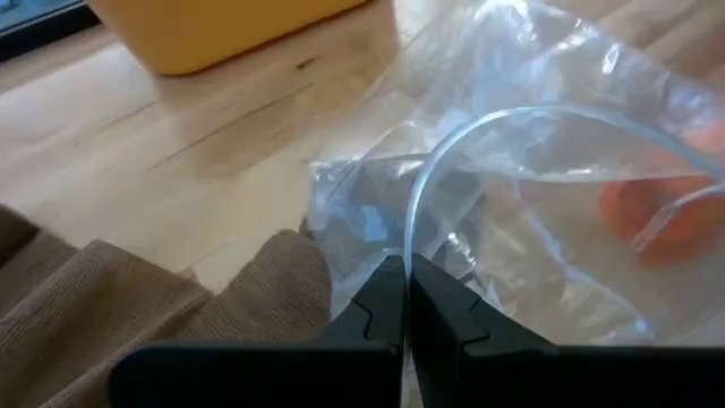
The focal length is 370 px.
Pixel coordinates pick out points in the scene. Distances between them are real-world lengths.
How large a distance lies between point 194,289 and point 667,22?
0.388 m

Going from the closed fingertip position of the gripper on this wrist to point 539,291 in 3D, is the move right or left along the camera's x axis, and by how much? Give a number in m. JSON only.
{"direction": "right", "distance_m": 0.075}

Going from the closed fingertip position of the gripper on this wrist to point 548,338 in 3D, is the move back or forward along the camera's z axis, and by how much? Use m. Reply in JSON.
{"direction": "forward", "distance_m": 0.057}

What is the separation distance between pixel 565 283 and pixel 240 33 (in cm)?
28.6

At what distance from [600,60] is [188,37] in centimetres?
30.2

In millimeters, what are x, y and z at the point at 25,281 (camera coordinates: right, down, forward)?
(-191, 42, 204)

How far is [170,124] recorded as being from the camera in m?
0.273

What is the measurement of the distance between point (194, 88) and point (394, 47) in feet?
0.542

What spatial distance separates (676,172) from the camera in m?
0.203

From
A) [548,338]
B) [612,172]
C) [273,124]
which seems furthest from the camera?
[273,124]

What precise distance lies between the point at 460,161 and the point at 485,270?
0.232 ft

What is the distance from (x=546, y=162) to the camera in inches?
8.51

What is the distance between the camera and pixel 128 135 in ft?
0.886

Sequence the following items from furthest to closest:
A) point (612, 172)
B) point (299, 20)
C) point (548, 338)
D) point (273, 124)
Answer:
point (299, 20) > point (273, 124) > point (612, 172) > point (548, 338)

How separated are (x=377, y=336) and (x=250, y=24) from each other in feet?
0.969

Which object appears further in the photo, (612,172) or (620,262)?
(612,172)

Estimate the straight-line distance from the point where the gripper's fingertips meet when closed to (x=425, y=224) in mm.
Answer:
93

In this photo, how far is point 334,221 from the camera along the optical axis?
206 millimetres

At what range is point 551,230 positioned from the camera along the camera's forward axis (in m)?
0.194

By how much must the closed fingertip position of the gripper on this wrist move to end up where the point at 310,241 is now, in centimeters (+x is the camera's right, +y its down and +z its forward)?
(-3.8, -0.1, 8.4)

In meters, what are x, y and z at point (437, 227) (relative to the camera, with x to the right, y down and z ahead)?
(0.039, 0.011, 0.197)

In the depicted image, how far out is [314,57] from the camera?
0.301 m

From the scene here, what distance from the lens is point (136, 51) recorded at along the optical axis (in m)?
0.279

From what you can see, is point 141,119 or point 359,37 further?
point 359,37

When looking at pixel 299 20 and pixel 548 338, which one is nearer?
pixel 548 338

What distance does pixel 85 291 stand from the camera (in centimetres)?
18.9

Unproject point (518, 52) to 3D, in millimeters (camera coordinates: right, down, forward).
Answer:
(116, -116, 276)
